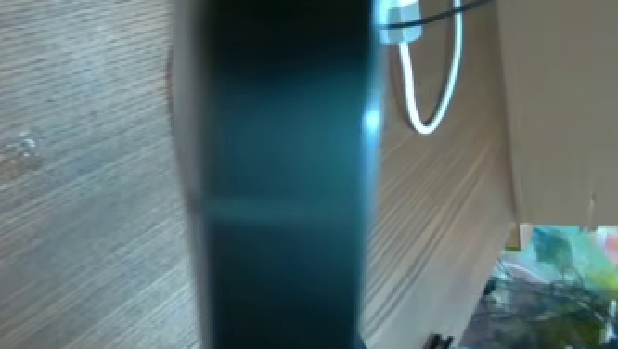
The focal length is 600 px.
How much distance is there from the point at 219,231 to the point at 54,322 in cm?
22.8

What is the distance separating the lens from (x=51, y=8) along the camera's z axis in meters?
0.241

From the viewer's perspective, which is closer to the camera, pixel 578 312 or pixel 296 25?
pixel 296 25

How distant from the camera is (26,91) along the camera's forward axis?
9.19 inches

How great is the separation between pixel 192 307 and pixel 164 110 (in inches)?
4.10

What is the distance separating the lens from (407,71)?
56.3cm

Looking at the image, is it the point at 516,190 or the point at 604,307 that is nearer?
the point at 516,190

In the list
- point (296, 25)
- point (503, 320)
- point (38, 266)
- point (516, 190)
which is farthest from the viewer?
point (503, 320)

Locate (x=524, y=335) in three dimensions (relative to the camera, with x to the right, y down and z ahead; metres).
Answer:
(0.933, 0.693, 2.693)

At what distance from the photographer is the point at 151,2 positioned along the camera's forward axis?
11.35 inches

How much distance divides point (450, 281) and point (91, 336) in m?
0.488

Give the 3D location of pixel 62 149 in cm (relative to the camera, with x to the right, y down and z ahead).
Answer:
(-10.3, -1.1, 24.8)

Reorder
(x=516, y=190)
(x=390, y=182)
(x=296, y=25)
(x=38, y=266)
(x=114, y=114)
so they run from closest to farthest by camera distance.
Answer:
(x=296, y=25) < (x=38, y=266) < (x=114, y=114) < (x=390, y=182) < (x=516, y=190)

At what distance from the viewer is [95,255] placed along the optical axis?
0.265 metres

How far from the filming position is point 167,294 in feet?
1.000

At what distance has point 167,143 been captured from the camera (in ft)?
0.989

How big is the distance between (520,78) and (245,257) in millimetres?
883

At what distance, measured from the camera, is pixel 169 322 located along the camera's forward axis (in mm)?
306

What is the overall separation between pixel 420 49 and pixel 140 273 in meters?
0.403

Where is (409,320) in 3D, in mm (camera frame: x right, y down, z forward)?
(93, 135, 579)

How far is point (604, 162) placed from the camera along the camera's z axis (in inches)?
33.93

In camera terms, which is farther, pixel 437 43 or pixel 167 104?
pixel 437 43

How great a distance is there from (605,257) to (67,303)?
8.260ft
